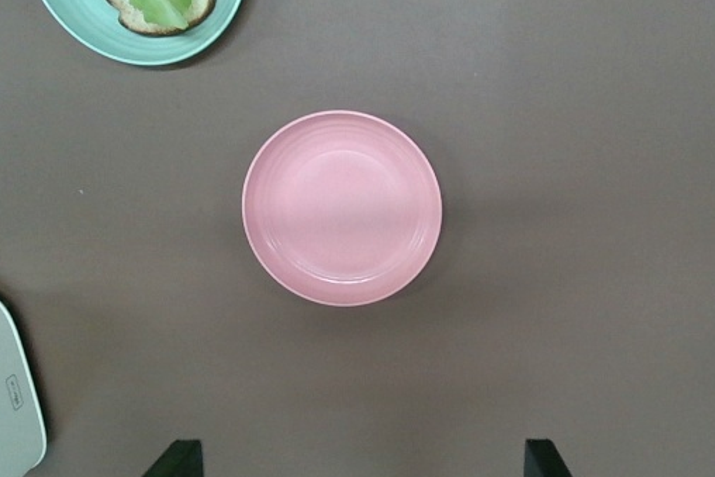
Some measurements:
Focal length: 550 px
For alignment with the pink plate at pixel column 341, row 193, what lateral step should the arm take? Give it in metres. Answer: Close to 0.050 m to the left.
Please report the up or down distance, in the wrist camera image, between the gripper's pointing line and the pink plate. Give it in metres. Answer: You need 0.080 m up.
